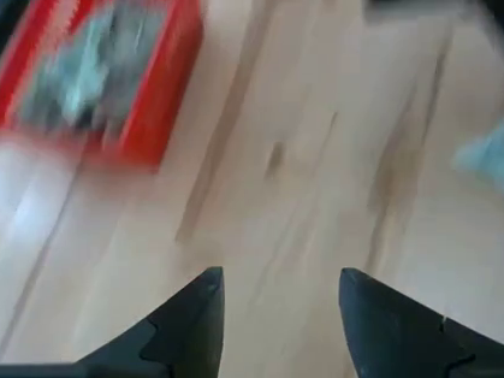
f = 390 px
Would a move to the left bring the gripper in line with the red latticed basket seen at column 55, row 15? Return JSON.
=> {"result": true}
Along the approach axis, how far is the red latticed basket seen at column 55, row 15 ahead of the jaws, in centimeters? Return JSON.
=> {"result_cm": 21.4}
